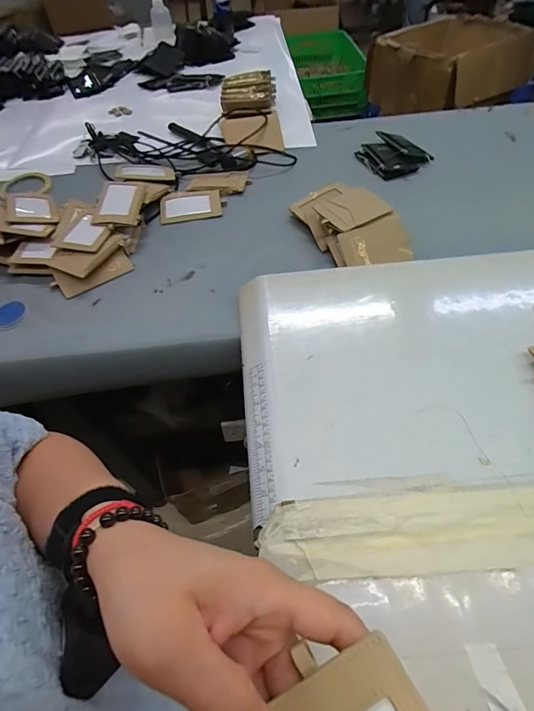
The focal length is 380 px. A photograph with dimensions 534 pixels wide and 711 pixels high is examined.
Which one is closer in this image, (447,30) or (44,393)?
(44,393)

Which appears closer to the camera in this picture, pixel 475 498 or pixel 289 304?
pixel 475 498

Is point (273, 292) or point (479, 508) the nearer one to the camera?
point (479, 508)

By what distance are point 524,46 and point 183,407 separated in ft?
5.214

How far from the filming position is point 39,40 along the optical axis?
1.094 meters

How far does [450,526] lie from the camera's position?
34.7cm

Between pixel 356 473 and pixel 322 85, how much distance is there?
210.2 centimetres

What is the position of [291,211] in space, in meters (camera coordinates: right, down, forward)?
(0.042, -0.251, 0.670)

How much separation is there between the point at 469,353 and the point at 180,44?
120.9 centimetres

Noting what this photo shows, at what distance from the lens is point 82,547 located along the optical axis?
0.655ft

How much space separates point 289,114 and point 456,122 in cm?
45.2

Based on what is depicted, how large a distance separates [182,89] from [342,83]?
1.157 metres

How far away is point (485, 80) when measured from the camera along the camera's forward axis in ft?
4.152

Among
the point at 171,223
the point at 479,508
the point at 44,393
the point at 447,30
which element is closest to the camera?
the point at 479,508

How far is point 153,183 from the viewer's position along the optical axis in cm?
72.2

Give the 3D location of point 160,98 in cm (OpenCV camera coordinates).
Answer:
(-28.7, -69.4, 104.0)

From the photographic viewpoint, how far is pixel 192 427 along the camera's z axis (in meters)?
0.814

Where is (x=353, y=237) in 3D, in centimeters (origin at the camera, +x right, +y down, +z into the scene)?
(13.0, -17.7, 57.8)

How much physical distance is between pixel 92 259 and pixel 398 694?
605 mm

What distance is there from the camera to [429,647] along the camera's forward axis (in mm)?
299

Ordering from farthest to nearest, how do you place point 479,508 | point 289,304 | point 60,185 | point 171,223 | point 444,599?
1. point 60,185
2. point 171,223
3. point 289,304
4. point 479,508
5. point 444,599

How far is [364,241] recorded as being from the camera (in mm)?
578

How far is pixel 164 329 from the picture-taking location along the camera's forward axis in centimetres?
54.4
